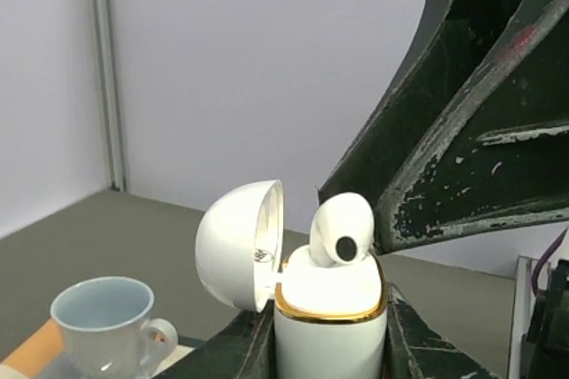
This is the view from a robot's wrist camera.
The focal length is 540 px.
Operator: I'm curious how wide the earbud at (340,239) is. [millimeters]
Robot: 15 mm.
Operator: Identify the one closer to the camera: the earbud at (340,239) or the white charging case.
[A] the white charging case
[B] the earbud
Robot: [A]
